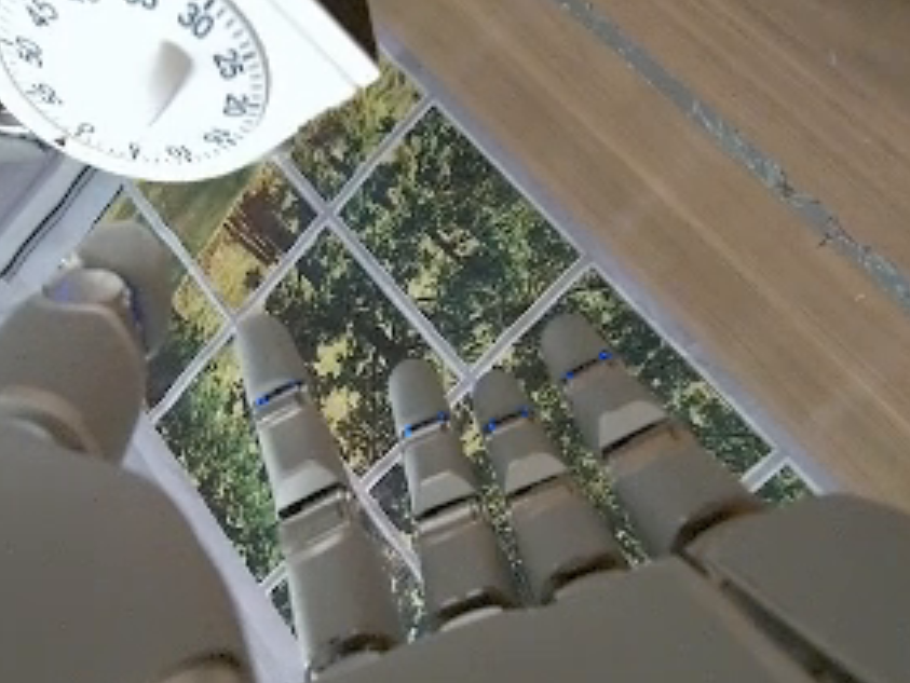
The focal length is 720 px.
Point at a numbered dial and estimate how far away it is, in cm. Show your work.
Position in the image: (134, 63)
Edges: (4, 61), (263, 61)
Span in pixels = 263 - 4 = 259 px
True span: about 6.2 cm
Distance from the camera = focal length * true span / span in pixels = 720 * 6.2 / 259 = 17.2 cm
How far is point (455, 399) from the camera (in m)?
0.605
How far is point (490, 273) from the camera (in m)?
0.599
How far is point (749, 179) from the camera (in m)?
0.305
